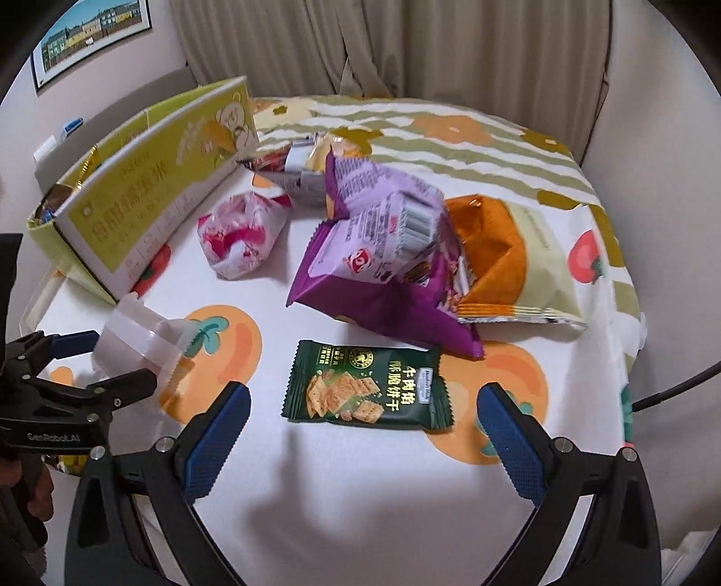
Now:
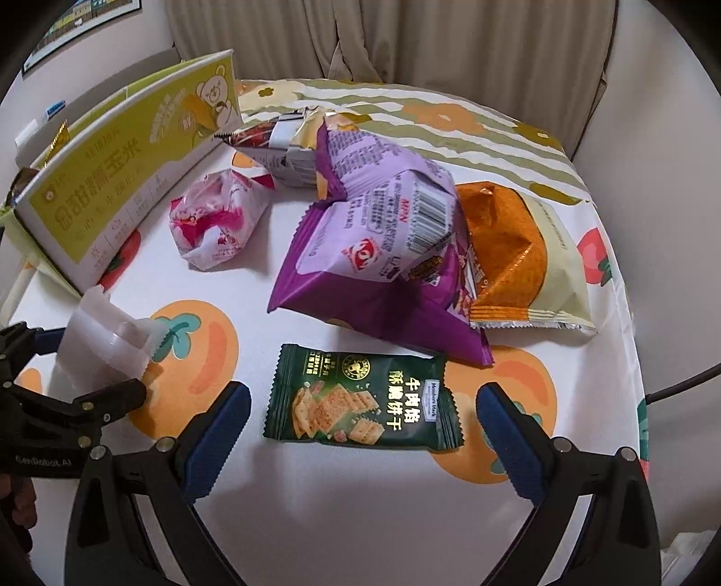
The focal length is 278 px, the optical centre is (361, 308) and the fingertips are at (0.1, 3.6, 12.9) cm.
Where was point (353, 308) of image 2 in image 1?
[356, 306]
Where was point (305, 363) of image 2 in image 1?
[318, 355]
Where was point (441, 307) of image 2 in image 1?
[432, 305]
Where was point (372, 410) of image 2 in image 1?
[374, 394]
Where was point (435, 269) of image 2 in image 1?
[424, 272]
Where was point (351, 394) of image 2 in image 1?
[356, 380]
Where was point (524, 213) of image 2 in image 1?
[507, 220]
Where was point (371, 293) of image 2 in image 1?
[369, 293]
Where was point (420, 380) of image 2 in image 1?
[416, 368]
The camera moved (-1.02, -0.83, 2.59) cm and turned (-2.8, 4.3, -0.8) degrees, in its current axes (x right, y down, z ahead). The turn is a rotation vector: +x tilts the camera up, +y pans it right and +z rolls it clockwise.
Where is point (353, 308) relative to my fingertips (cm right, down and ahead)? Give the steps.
In image 1: (356, 306)
Lens distortion: small
With the camera's turn undone = (356, 306) rotated by (2.8, -4.3, 0.8) degrees = (335, 292)
Parallax in x = 335 − 353 = -18 px
Pixels from centre = 335 − 361 = -26 px
Depth = (focal length × move right − pixels from centre × move ahead) / parallax = (278 × (-1.02) − (-26) × 2.59) / (-18) = (-283.56 − (-67.34)) / (-18) = -216.22 / (-18) = 12.0 cm
Right of the camera = (x − centre x) × depth / focal length = (353 − 361) × 12.0 / 278 = -0.3 cm
Down from the camera = (y − centre y) × depth / focal length = (308 − 308) × 12.0 / 278 = 0.0 cm
Offset = (right, down, depth) − fingertips = (-0.3, 0.0, 12.0) − (0.1, 3.6, 12.9) = (-0.4, -3.6, -0.9) cm
Between the fingers? no
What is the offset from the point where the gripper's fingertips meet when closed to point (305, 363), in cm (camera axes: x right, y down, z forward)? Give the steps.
In image 1: (318, 355)
Lens distortion: small
With the camera's turn undone = (318, 355) rotated by (2.8, -4.3, 0.8) degrees = (296, 341)
Parallax in y = 341 − 363 = -22 px
Pixels from centre = 341 − 308 = 33 px
Depth = (focal length × move down − pixels from centre × move ahead) / parallax = (278 × (-0.83) − 33 × 2.59) / (-22) = (-230.74 − 85.47) / (-22) = -316.21 / (-22) = 14.4 cm
Right of the camera = (x − centre x) × depth / focal length = (305 − 361) × 14.4 / 278 = -2.9 cm
Down from the camera = (y − centre y) × depth / focal length = (363 − 308) × 14.4 / 278 = 2.8 cm
Offset = (right, down, depth) − fingertips = (-2.9, 2.8, 14.4) − (0.1, 3.6, 12.9) = (-3.0, -0.8, 1.5) cm
Between the fingers? no
